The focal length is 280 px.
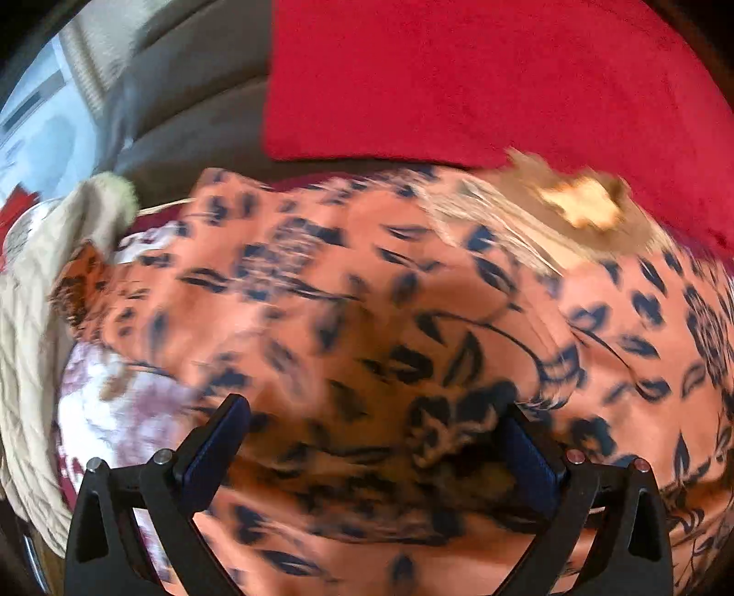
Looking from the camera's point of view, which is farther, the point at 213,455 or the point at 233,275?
the point at 233,275

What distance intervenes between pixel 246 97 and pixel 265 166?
108 millimetres

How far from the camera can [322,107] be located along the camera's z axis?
0.24m

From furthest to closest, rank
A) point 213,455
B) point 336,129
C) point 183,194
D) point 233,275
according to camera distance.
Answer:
1. point 183,194
2. point 336,129
3. point 233,275
4. point 213,455

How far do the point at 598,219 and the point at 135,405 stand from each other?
1.197ft

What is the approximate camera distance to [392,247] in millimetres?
153

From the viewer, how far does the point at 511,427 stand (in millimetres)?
85

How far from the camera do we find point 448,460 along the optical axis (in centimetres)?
10.0

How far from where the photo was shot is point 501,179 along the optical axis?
0.579 ft

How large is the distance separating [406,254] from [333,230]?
4.9 centimetres

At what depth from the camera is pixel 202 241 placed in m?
0.15

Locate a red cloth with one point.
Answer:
[458, 77]

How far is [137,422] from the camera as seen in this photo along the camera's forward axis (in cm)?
14.0

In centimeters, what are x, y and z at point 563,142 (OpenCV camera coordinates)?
(21.1, -18.4, 20.1)

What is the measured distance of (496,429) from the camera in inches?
3.69

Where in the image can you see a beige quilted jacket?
(32, 348)

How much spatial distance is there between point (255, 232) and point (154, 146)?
0.39m

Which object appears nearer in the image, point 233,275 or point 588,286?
point 588,286

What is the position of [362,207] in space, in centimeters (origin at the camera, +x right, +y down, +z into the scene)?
(-0.2, -7.2, 18.0)
